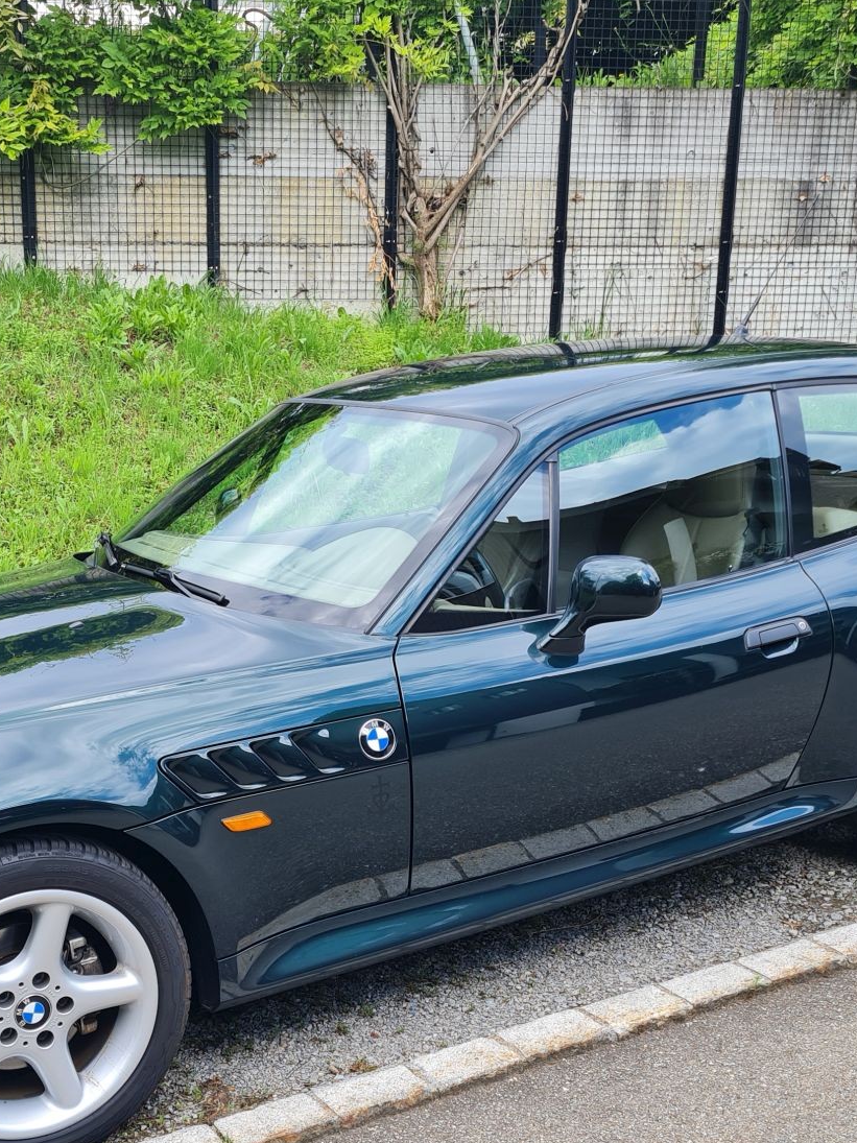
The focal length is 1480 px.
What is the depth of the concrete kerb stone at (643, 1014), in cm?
364.1
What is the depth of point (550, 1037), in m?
3.539
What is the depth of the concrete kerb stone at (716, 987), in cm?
376.4
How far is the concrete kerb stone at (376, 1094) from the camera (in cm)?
331.6
